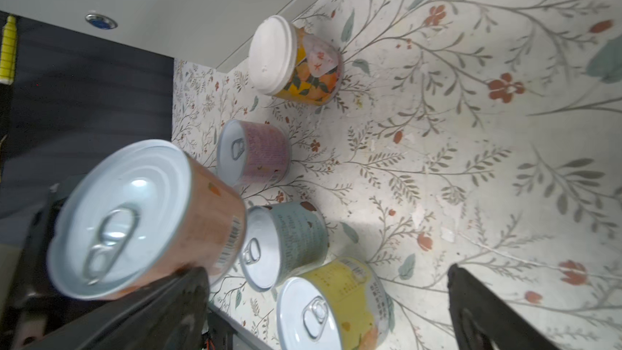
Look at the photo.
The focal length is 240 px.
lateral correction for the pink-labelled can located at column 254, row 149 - Left
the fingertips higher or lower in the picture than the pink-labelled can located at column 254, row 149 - Lower
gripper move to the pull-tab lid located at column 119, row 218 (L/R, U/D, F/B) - Left 10.2cm / up 0.2cm / forward 3.1cm
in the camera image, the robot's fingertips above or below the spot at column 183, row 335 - Above
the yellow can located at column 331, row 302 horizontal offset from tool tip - Right 0.3cm
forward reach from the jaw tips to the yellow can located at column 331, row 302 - 4.5cm
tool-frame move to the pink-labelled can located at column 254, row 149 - Left 8.1cm / down 3.9cm / forward 17.6cm
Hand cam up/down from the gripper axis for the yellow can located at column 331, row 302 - Down
